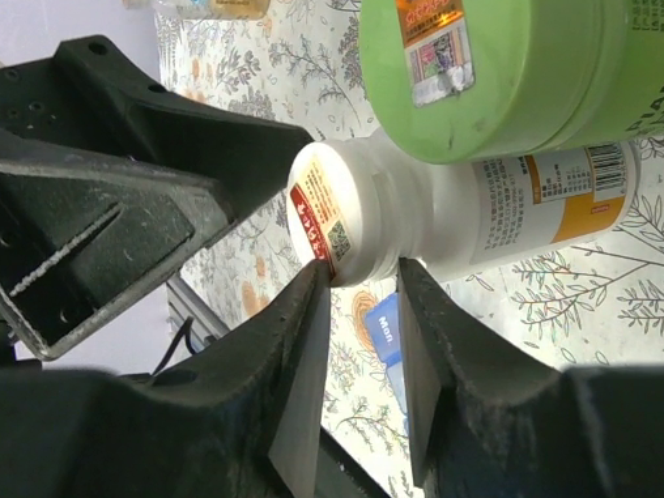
Q1. What's the forward offset of the white bottle at (467, 217) from the fingertips along the tool axis? [inches]
A1. The white bottle at (467, 217): 0.4 in.

Q2. The white bottle at (467, 217) sits on which side of the fingers, left or right?
A2. It's right for the white bottle at (467, 217).

Q3. how far is the hand from the green bottle at (571, 29) at the finger tips
[inches]
A3. Roughly 3.2 in.

